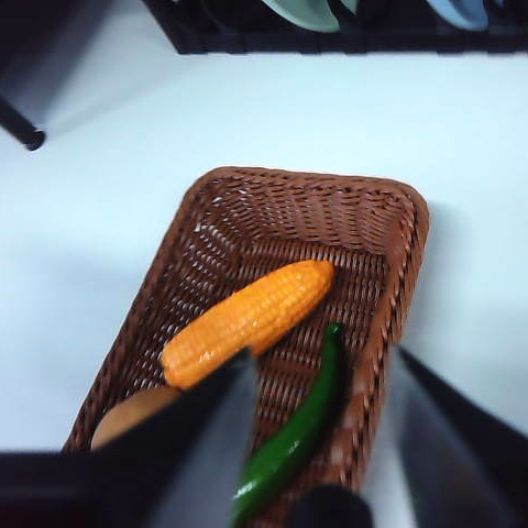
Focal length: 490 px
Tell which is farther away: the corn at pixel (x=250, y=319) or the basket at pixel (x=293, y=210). Probably the basket.
